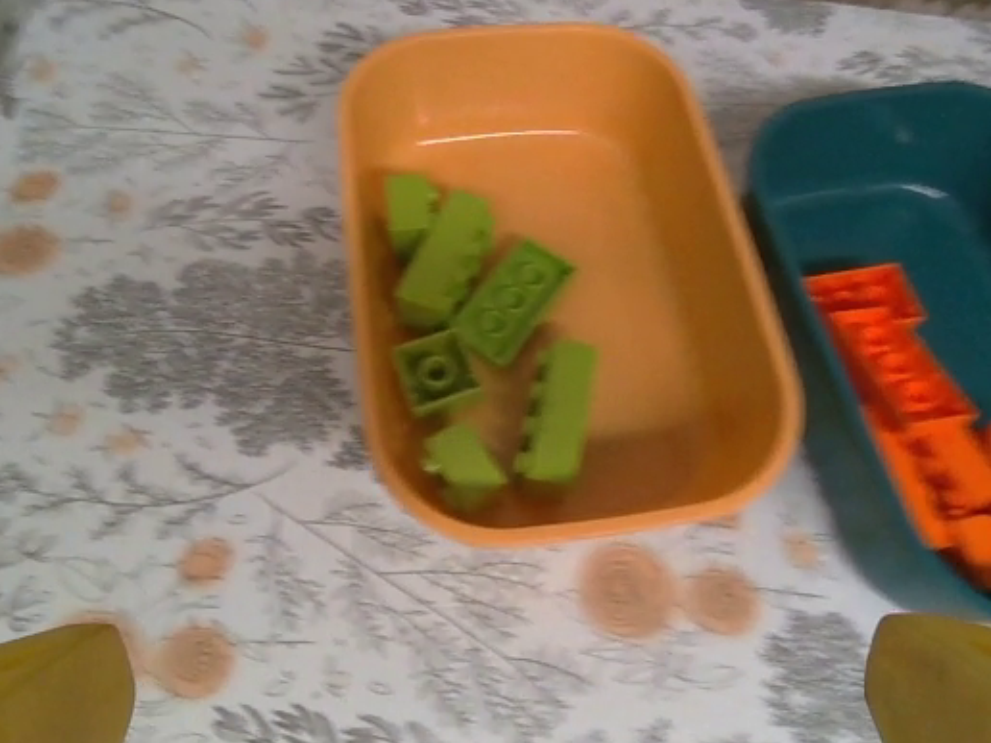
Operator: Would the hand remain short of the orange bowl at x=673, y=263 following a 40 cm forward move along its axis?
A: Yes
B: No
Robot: B
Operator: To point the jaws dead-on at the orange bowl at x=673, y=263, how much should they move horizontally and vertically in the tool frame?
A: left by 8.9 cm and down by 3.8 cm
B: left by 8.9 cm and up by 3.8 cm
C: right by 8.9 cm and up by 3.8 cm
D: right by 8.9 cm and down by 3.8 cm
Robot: D
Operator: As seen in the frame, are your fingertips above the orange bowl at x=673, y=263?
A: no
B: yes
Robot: A
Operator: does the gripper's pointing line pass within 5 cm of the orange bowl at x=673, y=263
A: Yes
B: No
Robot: B
